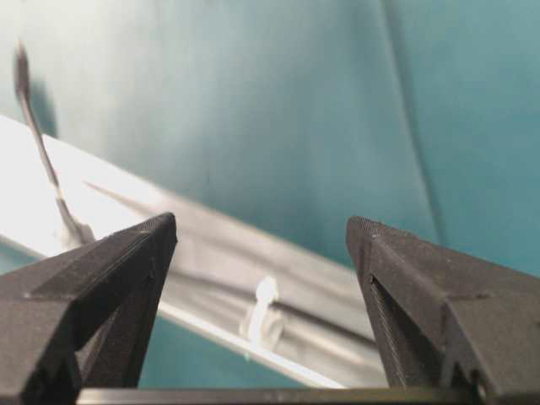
[request] Please determine how far apart point x=226, y=129 and point x=211, y=303 are. Report lengths in cm. Number only.
[reply] 12.7
[request] Now determine: point x=226, y=129 or point x=211, y=303, which is farther from the camera?
[reply] point x=226, y=129
[request] How far does the camera sit from point x=342, y=287? Report lengths in cm. Number only.
[reply] 29.6
[request] Please compute the straight-line distance between point x=330, y=61 and point x=326, y=94. Report lengths in cm. Number only.
[reply] 2.9
[request] How far into the scene is point x=330, y=61, counting from the camera? Report lengths in cm. Number only.
[reply] 38.9
[request] Let me know the depth of point x=471, y=276. Report lengths in cm. Number only.
[reply] 10.1
[request] What's the depth to point x=30, y=73? Report lengths in cm. Number only.
[reply] 38.5
